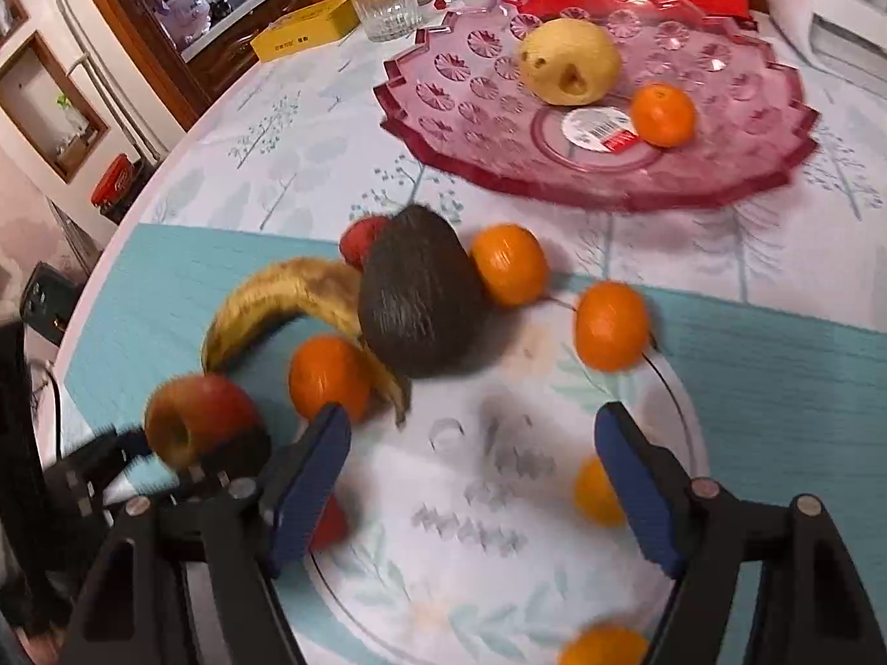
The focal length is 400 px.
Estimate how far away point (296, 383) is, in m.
0.169
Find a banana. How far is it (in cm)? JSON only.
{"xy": [321, 289], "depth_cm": 20.0}
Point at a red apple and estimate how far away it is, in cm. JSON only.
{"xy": [191, 414], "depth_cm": 15.0}
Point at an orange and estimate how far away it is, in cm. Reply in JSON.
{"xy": [613, 326], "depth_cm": 15.0}
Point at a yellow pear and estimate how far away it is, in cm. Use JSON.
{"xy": [570, 63], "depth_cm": 22.2}
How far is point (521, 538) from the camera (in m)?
0.149
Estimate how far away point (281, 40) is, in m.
0.472
